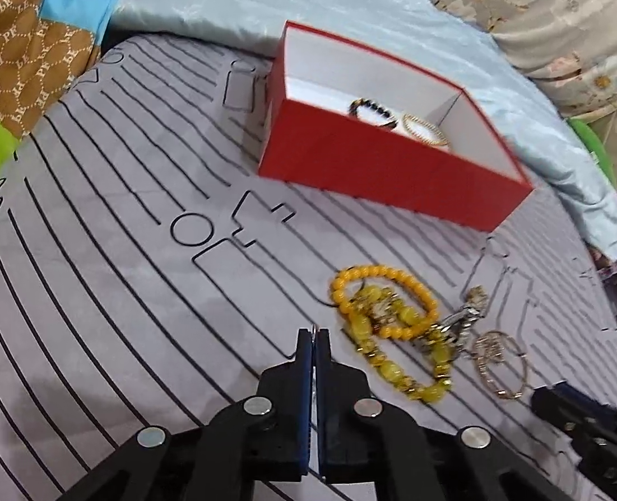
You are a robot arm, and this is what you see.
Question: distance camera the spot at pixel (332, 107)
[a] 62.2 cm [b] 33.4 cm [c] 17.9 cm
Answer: [b]

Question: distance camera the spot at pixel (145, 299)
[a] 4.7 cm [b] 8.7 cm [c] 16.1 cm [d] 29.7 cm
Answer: [c]

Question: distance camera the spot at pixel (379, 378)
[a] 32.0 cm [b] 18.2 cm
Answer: [b]

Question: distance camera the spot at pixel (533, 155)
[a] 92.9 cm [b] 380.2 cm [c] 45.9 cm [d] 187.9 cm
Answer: [c]

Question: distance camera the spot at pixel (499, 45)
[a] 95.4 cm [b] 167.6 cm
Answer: [a]

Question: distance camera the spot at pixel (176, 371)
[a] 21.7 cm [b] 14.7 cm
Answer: [b]

